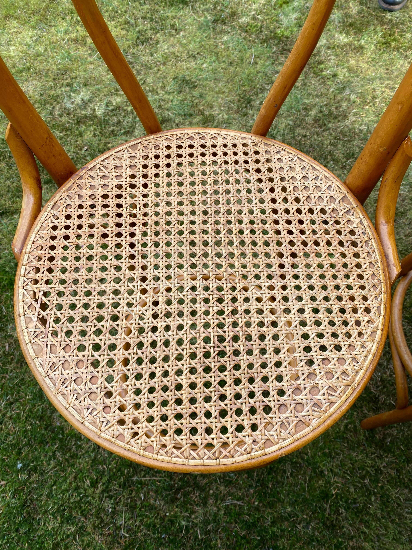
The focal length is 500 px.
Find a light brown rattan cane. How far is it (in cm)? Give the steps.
Position in the image: (201, 299)
Endpoints: (17, 304), (385, 296)
Span in the image = sqrt((385 - 17)**2 + (304 - 296)**2) = 368 px
True span ~ 40.0 cm
Distance from the camera = focal length * true span / span in the image = 500 * 40.0 / 368 = 54.3 cm
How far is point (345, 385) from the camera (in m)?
0.495
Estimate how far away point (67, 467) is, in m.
0.724
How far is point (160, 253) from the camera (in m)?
0.563
